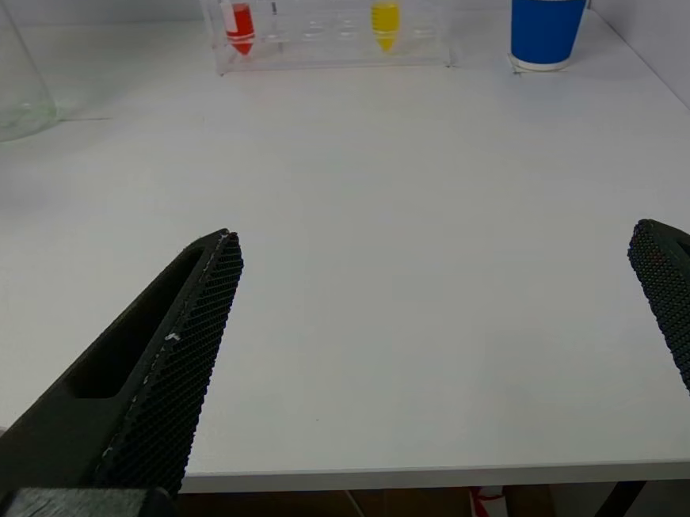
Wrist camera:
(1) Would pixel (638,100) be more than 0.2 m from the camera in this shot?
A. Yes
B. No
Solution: A
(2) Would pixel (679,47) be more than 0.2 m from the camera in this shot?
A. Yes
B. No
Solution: A
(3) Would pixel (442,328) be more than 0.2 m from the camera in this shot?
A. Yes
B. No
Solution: A
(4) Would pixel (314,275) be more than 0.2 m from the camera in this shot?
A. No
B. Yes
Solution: B
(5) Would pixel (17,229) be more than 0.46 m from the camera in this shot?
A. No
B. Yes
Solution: A
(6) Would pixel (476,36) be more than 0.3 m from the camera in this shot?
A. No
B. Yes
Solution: B
